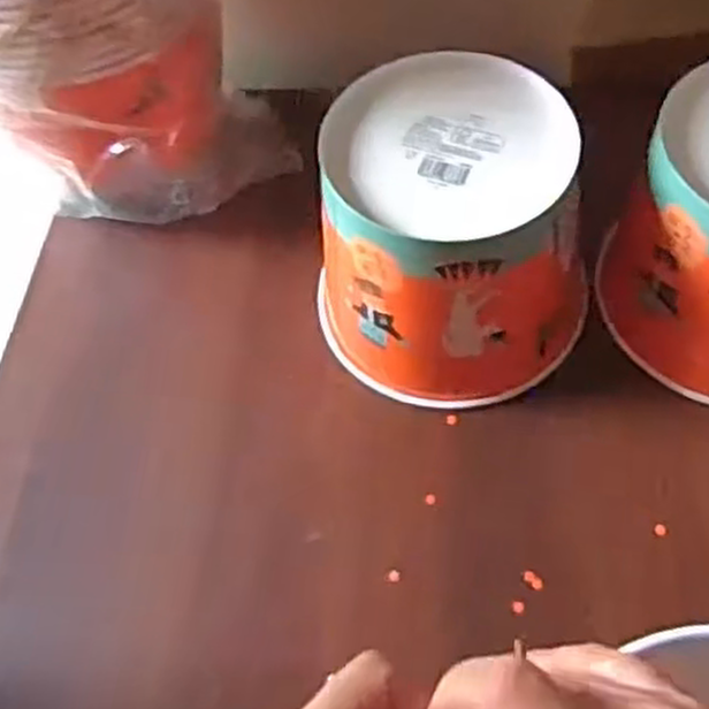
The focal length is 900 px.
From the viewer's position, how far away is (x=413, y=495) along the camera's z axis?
49.5 centimetres

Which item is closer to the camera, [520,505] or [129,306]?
[520,505]

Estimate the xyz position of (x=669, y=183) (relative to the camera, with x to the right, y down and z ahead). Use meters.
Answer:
(0.156, -0.084, 0.423)

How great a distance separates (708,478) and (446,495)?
14.3cm

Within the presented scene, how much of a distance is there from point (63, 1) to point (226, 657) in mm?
330

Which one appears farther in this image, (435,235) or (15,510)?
(15,510)

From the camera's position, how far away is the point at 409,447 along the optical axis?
0.505m

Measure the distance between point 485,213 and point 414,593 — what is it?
0.643 ft

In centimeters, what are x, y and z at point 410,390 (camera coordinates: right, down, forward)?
(3.2, 1.9, 50.4)

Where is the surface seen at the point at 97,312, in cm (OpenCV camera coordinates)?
(-15.4, -2.8, 56.6)

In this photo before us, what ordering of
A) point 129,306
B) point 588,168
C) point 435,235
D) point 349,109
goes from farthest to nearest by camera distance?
point 588,168, point 129,306, point 349,109, point 435,235

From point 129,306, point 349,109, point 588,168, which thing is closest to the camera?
point 349,109

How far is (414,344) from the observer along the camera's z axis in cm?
47.8

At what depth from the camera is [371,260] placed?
1.470 feet

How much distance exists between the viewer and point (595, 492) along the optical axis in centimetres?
49.4

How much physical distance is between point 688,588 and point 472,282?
0.192 m

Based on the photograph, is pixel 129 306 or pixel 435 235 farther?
pixel 129 306

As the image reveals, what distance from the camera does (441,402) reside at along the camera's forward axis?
0.517 meters

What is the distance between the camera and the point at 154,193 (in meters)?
0.570

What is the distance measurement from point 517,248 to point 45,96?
26.9 centimetres

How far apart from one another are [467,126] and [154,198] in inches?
8.54

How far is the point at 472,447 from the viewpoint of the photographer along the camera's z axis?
1.669 feet

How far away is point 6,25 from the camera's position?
0.459m
